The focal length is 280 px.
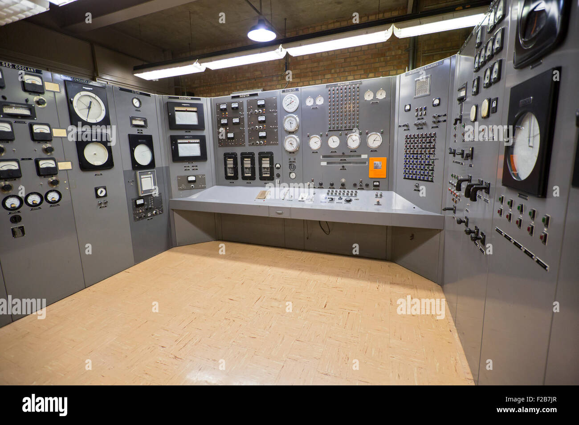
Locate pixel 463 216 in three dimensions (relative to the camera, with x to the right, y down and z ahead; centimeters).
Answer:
(137, 3, 219)

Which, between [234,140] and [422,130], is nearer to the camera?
[422,130]

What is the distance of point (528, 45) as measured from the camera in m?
1.19

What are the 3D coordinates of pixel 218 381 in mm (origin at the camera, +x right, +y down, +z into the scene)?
(-477, 1139, 1869)

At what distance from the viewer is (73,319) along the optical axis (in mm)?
2652

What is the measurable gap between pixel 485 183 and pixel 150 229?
13.3ft

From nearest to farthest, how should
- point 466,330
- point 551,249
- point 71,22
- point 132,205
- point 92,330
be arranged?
point 551,249, point 466,330, point 92,330, point 132,205, point 71,22

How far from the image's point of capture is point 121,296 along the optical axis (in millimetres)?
3068

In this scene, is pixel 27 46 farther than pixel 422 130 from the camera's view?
Yes

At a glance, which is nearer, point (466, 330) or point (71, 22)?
point (466, 330)

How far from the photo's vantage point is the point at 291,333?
237 cm

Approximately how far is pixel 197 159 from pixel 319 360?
3559mm

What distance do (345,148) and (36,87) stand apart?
11.1 feet

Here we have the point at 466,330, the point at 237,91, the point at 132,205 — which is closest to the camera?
the point at 466,330

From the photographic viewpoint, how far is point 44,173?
2.78m

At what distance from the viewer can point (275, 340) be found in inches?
90.0

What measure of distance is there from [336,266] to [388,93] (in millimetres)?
2276

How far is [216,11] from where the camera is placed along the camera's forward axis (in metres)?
4.98

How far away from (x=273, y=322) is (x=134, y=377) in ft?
3.66

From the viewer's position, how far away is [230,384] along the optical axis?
1.84m

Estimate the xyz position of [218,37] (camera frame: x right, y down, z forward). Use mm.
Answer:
(-1562, -3864, 6117)

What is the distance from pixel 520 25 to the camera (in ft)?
4.19

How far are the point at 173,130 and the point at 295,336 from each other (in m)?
3.54
